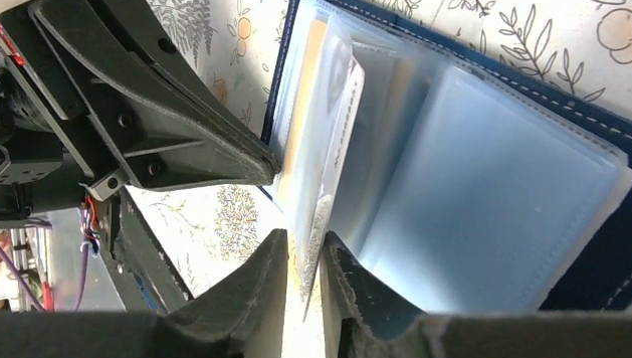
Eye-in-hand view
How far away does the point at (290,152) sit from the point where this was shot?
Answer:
7 in
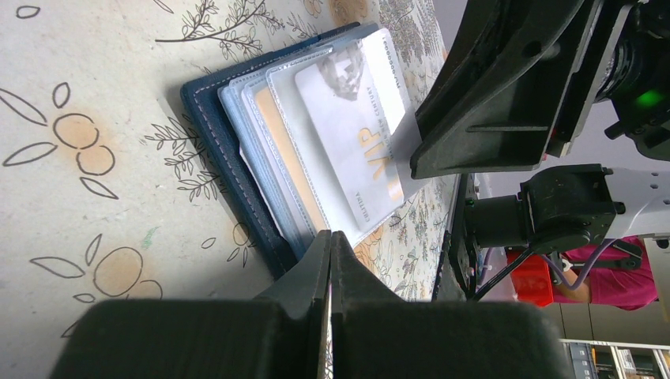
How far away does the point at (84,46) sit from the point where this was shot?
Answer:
3 in
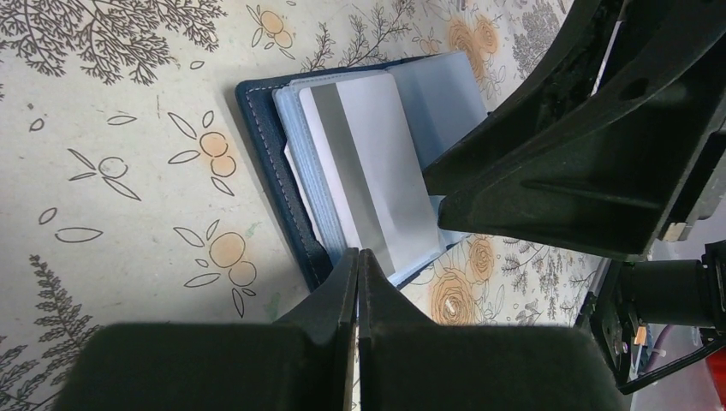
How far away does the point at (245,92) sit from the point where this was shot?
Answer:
5 in
